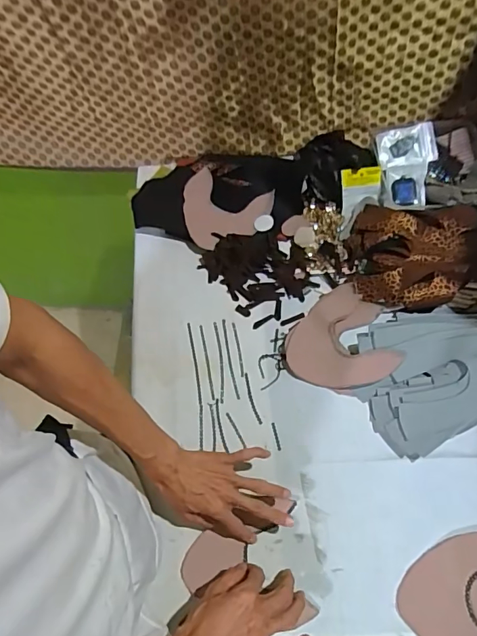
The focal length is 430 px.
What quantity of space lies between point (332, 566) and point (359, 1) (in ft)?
2.879

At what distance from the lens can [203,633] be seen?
0.442m

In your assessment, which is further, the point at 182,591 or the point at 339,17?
the point at 339,17

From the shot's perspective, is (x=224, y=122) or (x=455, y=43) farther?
(x=224, y=122)

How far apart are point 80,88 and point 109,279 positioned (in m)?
0.673

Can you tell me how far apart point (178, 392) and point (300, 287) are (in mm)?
286

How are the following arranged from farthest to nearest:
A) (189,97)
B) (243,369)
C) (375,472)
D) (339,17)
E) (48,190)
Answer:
(48,190) > (189,97) > (339,17) > (243,369) > (375,472)

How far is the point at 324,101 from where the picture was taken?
3.058ft

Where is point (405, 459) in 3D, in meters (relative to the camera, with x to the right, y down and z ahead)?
(0.246, 0.211, 0.635)

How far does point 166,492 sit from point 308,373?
30.1 cm

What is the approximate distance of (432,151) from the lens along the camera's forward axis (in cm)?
84.4

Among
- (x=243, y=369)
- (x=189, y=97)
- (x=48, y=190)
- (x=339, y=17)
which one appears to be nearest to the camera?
(x=243, y=369)

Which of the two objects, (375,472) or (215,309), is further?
(215,309)

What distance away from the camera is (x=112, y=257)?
140.4cm

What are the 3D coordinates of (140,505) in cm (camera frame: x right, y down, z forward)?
(-12.8, 24.6, 54.0)

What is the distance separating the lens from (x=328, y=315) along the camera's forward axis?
74.9cm

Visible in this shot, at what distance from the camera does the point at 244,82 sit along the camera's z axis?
898mm

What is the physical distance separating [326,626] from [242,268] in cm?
56.2

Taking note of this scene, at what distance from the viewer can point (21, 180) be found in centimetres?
119.7

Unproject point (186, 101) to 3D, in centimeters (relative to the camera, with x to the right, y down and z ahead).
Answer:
(-10.8, -43.3, 92.9)

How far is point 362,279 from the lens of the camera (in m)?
0.750

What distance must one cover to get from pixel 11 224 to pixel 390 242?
111.5 centimetres

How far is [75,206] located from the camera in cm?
124.8
